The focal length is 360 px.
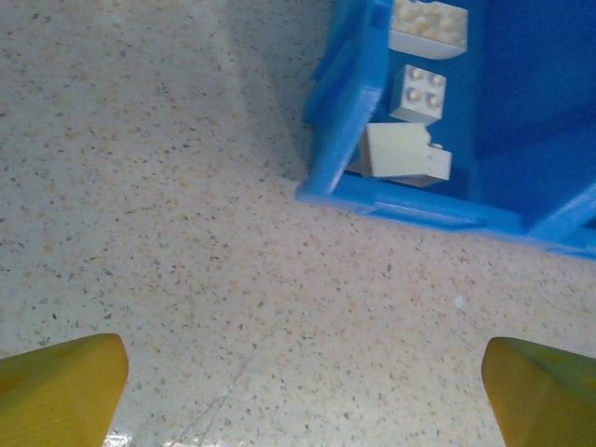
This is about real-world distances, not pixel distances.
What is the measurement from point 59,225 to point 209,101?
120 mm

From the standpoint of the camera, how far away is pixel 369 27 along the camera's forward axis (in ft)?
0.475

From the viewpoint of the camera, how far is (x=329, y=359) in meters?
0.245

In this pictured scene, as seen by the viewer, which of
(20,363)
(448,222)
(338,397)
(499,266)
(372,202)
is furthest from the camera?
(499,266)

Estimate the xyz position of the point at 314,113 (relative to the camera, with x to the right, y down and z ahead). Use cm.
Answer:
(1.0, -7.0, 23.1)

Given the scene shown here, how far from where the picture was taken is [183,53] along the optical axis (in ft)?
0.779

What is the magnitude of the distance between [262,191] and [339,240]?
0.063m

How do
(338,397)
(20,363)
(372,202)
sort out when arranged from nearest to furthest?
1. (20,363)
2. (372,202)
3. (338,397)

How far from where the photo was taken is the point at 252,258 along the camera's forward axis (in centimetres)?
23.8

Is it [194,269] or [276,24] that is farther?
[276,24]

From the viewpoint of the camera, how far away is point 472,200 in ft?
0.884

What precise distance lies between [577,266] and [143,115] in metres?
0.357

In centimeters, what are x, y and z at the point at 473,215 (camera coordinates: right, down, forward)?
(10.5, -0.4, 21.5)

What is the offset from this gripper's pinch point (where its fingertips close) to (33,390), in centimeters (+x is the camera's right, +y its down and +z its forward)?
(-4.8, -0.5, -3.0)

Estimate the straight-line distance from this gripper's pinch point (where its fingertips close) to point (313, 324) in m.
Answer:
0.156

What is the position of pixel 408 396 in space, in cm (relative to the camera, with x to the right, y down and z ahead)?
(7.9, 12.4, 25.7)

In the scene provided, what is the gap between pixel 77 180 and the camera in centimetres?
21.7

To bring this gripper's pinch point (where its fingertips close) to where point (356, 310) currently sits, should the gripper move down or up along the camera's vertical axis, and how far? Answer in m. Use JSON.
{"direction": "down", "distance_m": 0.027}

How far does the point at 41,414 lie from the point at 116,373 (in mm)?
25

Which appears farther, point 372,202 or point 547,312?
point 547,312

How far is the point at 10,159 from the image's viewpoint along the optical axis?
0.686ft

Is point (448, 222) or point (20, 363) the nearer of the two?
point (20, 363)

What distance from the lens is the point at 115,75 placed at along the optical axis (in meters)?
0.226

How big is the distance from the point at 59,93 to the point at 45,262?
0.102 meters

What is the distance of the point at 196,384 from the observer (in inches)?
8.82

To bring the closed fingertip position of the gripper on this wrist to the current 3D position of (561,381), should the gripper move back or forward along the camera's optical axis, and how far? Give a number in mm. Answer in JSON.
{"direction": "back", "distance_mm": 27}

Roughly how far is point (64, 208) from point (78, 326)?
0.070 m
